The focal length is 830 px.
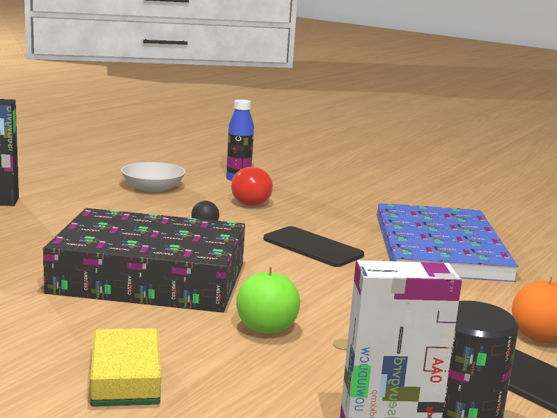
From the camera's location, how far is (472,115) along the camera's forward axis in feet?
7.44

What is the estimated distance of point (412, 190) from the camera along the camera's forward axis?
1545 mm

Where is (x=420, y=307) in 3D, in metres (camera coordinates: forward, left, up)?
(0.689, -0.118, -0.082)

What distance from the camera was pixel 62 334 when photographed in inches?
36.23

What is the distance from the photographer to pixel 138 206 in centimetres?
135.3

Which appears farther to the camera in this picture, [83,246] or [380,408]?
[83,246]

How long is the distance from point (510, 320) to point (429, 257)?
1.268 ft

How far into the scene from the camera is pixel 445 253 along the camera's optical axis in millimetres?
1175

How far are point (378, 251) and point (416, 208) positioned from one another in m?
0.17

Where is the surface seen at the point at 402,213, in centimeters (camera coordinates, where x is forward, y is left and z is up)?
(133.4, -19.8, -0.7)

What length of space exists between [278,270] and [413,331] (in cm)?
45.3

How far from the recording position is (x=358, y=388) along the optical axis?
709 millimetres

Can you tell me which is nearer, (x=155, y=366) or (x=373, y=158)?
(x=155, y=366)

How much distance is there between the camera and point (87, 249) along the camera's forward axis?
99.9 centimetres

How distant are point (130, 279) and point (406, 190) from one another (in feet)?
2.28

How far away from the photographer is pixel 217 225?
3.646 feet

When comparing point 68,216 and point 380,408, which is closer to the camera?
point 380,408

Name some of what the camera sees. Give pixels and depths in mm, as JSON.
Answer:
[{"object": "ball", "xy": [205, 211], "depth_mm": 1250}, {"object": "box", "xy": [145, 259], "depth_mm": 987}, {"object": "phone", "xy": [314, 246], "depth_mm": 1209}, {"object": "book", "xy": [445, 240], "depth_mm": 1225}]
